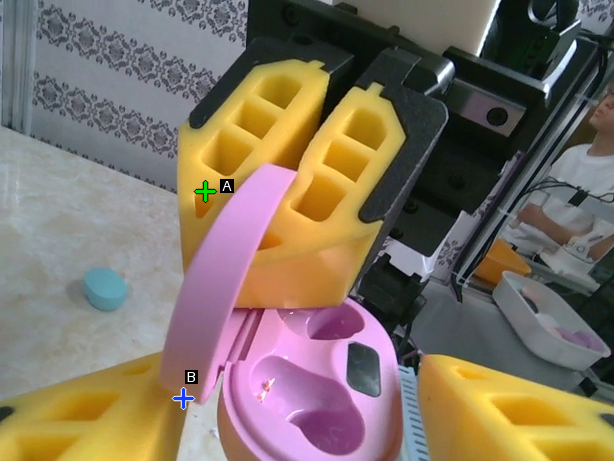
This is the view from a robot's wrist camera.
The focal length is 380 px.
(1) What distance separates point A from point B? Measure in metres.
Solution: 0.05 meters or so.
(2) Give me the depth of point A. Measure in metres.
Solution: Its depth is about 0.09 meters.
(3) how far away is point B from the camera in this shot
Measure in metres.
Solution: Roughly 0.08 meters from the viewpoint.
